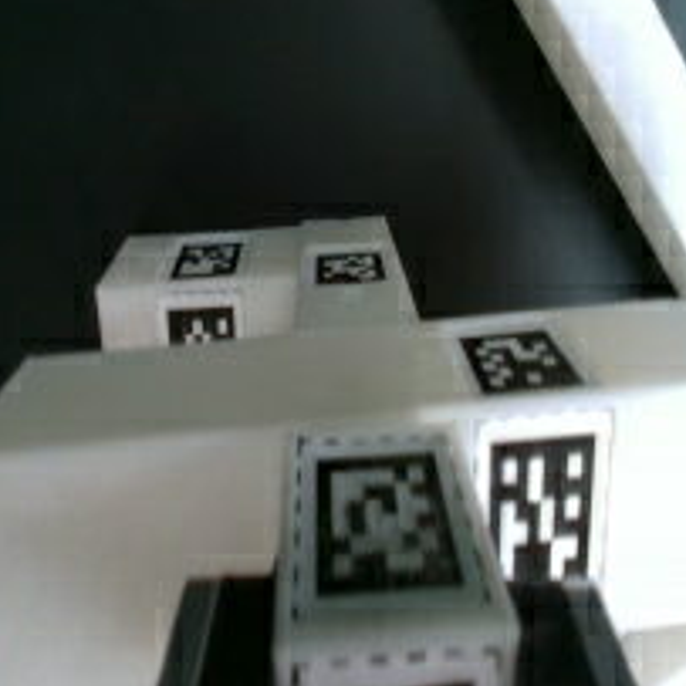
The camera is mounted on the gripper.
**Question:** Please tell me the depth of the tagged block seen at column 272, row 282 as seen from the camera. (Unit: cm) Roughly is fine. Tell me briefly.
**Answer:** The tagged block seen at column 272, row 282 lies at roughly 17 centimeters from the camera.

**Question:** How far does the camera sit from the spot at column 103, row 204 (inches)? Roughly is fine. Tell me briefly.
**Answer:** The range from the camera to the spot at column 103, row 204 is 7 inches.

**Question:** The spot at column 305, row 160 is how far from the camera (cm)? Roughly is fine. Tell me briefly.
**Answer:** The spot at column 305, row 160 is at a depth of 19 centimeters.

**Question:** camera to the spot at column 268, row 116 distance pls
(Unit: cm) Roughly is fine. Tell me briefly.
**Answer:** Looking through the camera, the spot at column 268, row 116 is about 18 centimeters away.

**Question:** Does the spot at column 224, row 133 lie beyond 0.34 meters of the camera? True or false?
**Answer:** False.

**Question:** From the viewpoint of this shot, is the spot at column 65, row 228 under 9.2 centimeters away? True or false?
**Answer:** False.

